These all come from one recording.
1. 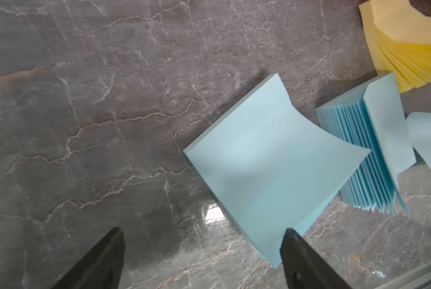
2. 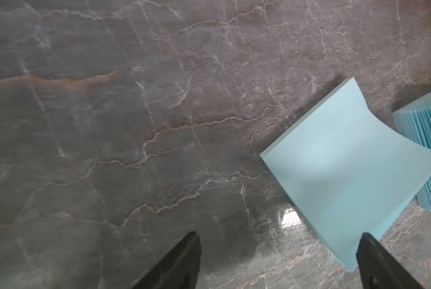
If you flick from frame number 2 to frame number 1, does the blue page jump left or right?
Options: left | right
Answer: left
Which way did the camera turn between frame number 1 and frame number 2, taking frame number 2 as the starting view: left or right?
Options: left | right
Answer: right
